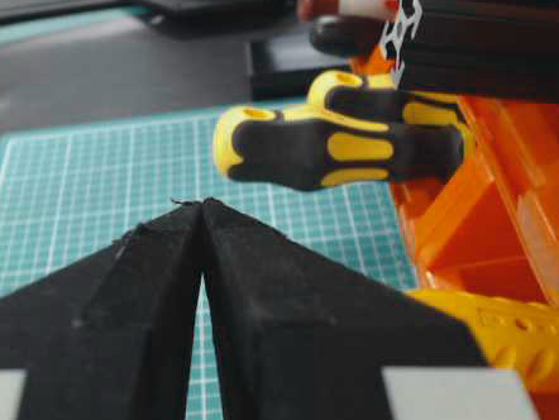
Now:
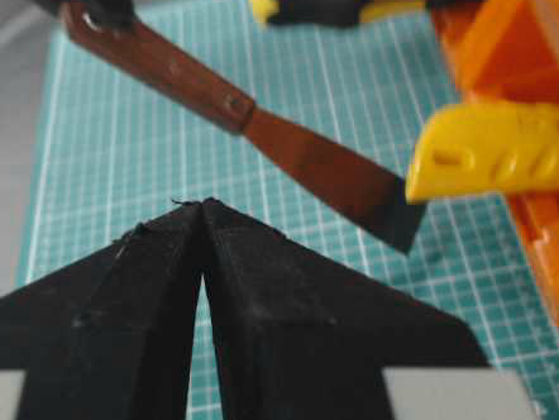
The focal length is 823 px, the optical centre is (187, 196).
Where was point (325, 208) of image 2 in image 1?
hidden
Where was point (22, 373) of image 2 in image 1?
on the gripper
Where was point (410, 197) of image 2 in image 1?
hidden
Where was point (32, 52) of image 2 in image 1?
out of view
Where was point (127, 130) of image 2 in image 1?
[66, 247]
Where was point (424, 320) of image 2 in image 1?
on the gripper
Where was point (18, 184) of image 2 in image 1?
out of view
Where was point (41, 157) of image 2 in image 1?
out of view
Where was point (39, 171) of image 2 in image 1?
out of view
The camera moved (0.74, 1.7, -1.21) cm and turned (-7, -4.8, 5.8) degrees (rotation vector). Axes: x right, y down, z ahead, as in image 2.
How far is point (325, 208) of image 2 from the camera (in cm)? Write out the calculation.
Match in image 1: hidden, so can't triangulate
Depth by eye ≈ 45.4 cm
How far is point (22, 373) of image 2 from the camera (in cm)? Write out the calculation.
Match in image 1: it moves with the camera, so can't triangulate
Depth by eye ≈ 7.1 cm
